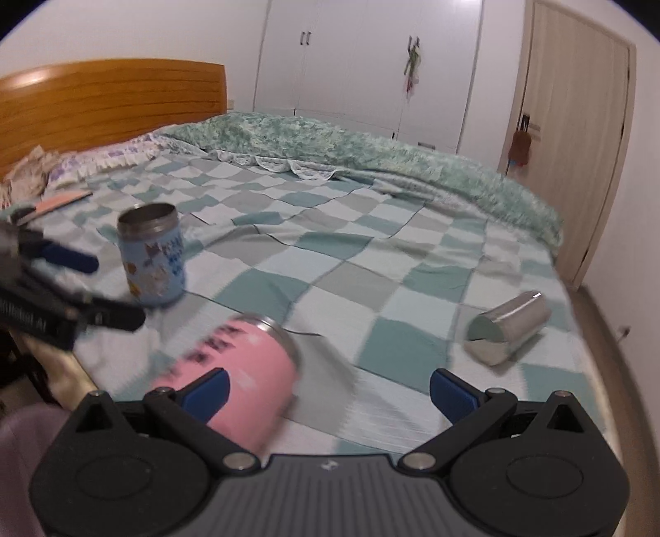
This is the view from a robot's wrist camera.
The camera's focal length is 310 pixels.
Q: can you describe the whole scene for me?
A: it's a bedroom with a bed covered in a green, grey and white checkered sheet, and a rumpled green patterned blanket along its far side. a blue container stands on the bed, while a pink one and a silver one are tipped over. black gripper parts show at the bottom and left, and white cabinets and a light wooden door are in the background.
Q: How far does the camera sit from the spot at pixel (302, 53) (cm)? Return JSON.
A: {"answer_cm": 186.0}
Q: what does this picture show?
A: a robot gripper is over a bed with a checkered cover, with a few metal-rimmed cups or containers on it and a closed door and white cabinets behind.
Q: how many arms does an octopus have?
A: an octopus has eight arms.
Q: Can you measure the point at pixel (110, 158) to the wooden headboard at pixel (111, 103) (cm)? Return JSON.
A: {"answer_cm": 56.4}
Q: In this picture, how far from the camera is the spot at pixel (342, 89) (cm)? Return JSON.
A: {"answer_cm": 191.1}
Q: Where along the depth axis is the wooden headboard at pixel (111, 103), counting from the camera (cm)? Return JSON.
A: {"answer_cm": 106.7}
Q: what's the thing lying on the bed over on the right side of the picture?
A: it's a shiny silver metal cup or cylinder lying on its side.
